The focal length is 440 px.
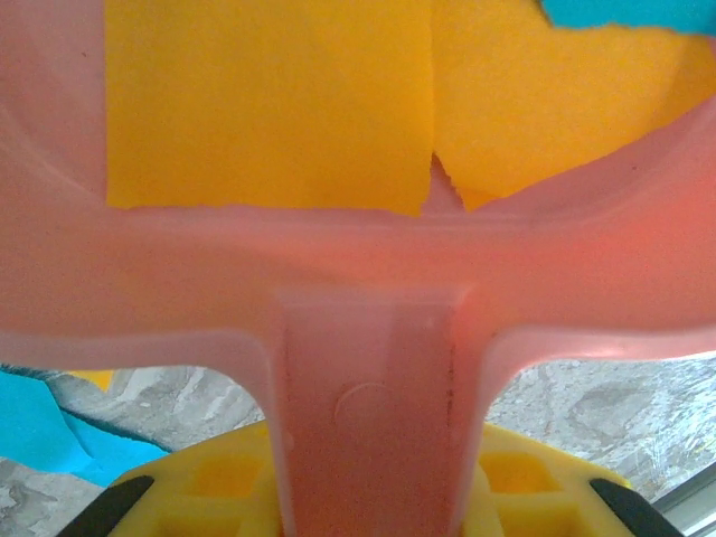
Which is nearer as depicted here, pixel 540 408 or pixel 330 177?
pixel 330 177

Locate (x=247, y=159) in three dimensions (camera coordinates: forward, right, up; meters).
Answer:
(0.073, -0.019, 0.018)

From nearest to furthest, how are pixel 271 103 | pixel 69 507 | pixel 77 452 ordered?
1. pixel 271 103
2. pixel 77 452
3. pixel 69 507

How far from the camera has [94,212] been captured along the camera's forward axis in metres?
0.072

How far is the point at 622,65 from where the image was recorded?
0.238 feet

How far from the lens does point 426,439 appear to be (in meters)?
0.057

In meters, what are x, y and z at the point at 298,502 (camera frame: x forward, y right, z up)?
(0.059, -0.009, -0.032)

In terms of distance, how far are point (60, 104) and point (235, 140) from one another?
29 mm

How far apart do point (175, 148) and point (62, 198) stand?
0.065 feet

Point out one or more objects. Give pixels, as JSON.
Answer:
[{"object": "dustpan", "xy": [358, 269]}]

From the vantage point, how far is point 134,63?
7.0 centimetres

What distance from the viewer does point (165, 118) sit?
0.072 m

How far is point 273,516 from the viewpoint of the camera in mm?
60

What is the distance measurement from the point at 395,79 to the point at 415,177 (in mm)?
16

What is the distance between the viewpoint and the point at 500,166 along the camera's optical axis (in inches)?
2.97

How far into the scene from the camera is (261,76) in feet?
0.229
